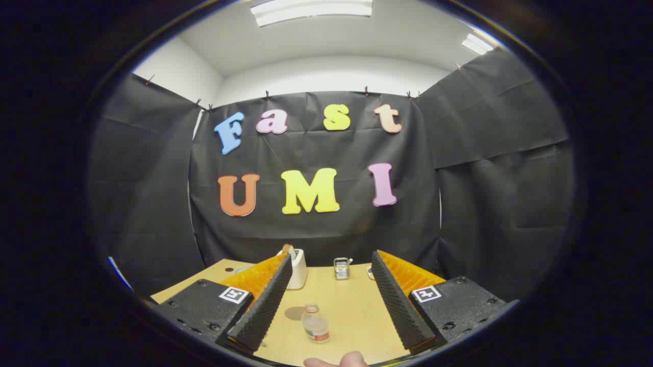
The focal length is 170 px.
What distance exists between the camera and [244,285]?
0.084 meters

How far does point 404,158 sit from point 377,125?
0.334 m

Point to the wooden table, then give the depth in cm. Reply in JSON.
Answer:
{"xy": [352, 311], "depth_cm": 43.0}

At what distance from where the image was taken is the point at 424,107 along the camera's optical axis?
102.9cm

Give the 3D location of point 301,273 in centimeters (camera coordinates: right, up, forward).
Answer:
(-12.9, -42.7, 64.7)

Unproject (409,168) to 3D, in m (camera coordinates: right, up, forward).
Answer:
(0.531, 0.167, 1.037)

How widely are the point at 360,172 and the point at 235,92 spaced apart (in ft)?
5.035

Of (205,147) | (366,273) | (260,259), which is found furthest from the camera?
(205,147)

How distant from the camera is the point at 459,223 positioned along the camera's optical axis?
80.5 cm

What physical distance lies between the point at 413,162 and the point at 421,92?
906mm

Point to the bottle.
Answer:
[315, 323]

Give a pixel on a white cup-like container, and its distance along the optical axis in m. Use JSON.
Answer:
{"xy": [298, 268], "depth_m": 0.631}

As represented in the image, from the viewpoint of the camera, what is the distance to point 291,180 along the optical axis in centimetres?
99.8

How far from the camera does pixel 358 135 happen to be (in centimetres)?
106.8

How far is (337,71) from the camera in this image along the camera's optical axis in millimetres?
1235

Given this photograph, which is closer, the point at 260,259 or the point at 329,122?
the point at 260,259

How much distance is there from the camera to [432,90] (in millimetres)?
888

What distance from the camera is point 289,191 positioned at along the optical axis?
98.4 cm

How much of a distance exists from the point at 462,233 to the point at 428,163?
0.602 metres
